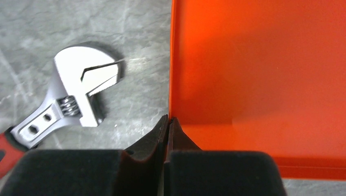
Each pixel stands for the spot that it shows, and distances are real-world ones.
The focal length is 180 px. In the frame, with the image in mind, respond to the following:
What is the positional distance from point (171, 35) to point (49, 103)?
0.391 feet

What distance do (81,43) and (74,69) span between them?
21mm

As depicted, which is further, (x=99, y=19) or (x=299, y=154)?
(x=299, y=154)

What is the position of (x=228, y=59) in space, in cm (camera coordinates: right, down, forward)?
(4.2, -3.0, 14.1)

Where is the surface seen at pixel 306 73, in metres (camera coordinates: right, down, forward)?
(0.106, -0.020, 0.142)

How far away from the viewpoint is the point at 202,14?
13.3 centimetres

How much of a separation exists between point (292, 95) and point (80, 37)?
0.182 metres

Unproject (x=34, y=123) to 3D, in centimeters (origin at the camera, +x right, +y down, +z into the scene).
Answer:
(-12.9, 2.4, 16.0)

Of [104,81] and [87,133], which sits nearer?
[104,81]

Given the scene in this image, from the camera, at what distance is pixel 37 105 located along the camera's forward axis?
164 mm

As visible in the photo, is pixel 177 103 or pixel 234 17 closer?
pixel 234 17

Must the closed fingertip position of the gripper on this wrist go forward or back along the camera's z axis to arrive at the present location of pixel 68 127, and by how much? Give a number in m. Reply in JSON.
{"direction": "forward", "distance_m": 0.022}

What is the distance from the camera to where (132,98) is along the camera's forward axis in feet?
0.521

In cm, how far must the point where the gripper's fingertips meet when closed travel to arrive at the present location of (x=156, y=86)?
3.1

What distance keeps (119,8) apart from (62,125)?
112 millimetres

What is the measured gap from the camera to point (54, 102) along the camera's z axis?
15.0 centimetres

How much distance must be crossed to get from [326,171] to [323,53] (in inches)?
4.32

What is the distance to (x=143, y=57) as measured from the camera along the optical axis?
0.480ft

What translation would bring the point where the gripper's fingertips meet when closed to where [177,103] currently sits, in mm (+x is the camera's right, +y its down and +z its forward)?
(7, -13, 5)

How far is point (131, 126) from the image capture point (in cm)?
16.8

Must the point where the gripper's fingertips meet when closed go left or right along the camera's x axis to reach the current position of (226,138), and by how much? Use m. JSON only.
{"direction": "right", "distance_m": 0.052}

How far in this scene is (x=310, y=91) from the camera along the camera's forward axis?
0.147m

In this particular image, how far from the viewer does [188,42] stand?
0.139 m

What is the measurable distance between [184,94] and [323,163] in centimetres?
14.8

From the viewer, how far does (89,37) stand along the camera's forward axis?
0.142 m
